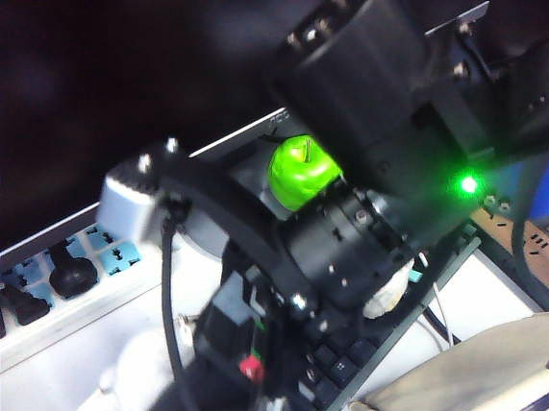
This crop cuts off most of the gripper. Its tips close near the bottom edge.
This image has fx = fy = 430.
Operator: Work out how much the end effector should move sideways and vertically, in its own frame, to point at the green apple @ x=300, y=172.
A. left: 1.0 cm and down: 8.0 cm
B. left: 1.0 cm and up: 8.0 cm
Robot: A. left: 1.0 cm and down: 8.0 cm
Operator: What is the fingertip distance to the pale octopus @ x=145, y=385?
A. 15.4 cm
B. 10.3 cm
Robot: A. 15.4 cm
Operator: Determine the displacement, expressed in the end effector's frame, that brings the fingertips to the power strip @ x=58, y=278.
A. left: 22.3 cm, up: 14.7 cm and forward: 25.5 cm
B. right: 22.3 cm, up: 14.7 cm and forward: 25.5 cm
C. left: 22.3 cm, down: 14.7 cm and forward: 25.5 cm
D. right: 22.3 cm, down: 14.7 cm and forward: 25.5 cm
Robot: C. left: 22.3 cm, down: 14.7 cm and forward: 25.5 cm
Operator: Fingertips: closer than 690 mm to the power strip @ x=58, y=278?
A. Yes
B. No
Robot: A. Yes
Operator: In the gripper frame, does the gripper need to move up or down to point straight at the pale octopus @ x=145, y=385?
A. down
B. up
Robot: A. down
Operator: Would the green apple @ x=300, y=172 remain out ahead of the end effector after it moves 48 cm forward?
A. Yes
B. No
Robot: B. No
